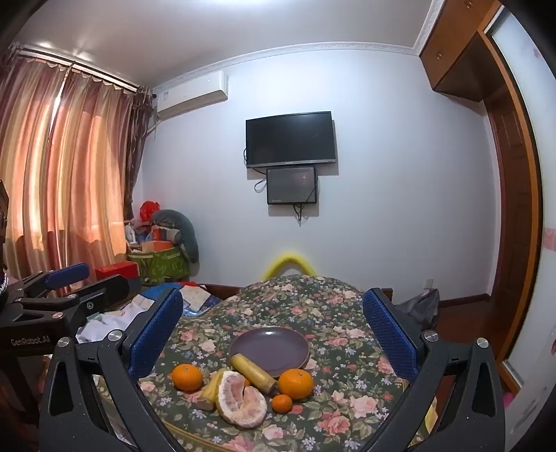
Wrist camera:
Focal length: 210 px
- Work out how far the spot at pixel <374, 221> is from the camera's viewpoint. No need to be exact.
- 1.58 meters
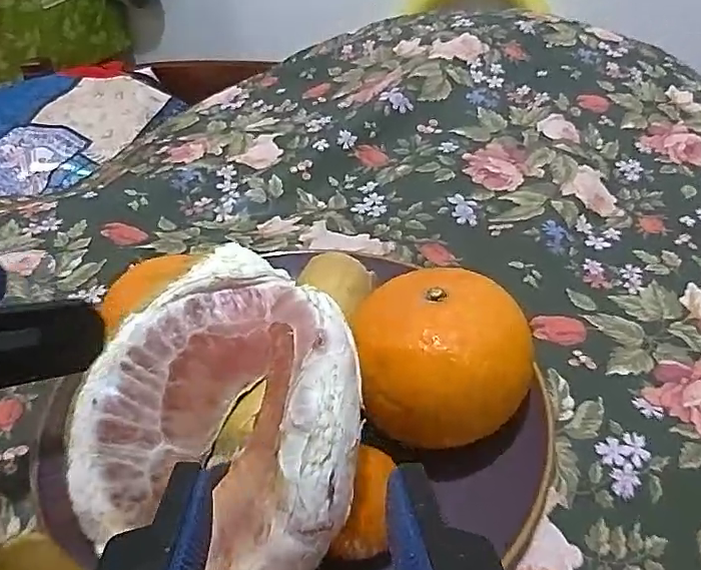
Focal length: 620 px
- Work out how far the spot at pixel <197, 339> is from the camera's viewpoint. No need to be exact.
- 0.20 meters
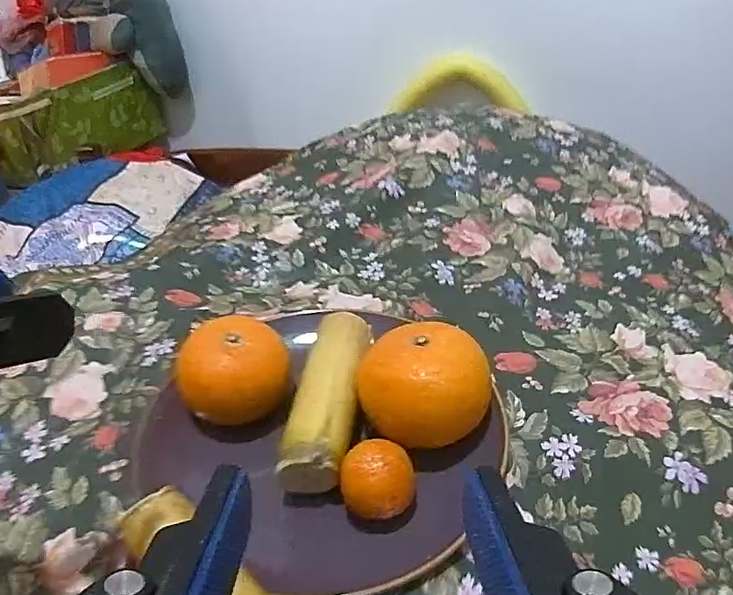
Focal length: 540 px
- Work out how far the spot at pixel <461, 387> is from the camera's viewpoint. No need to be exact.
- 0.25 meters
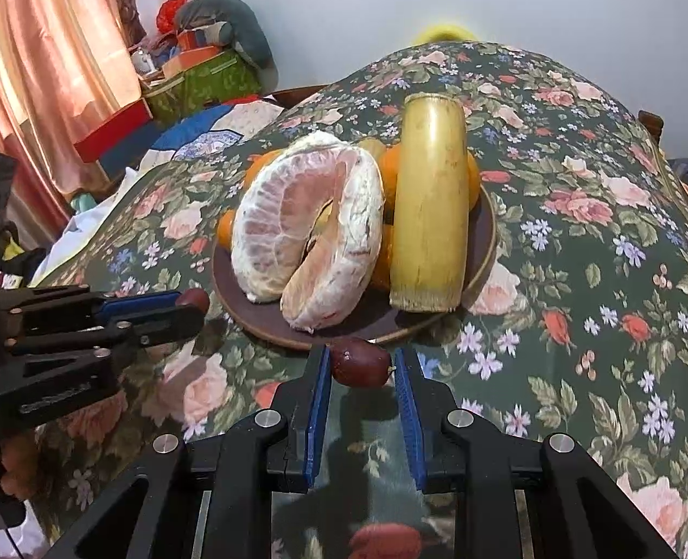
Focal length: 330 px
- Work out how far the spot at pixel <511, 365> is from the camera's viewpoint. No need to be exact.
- 0.14 meters
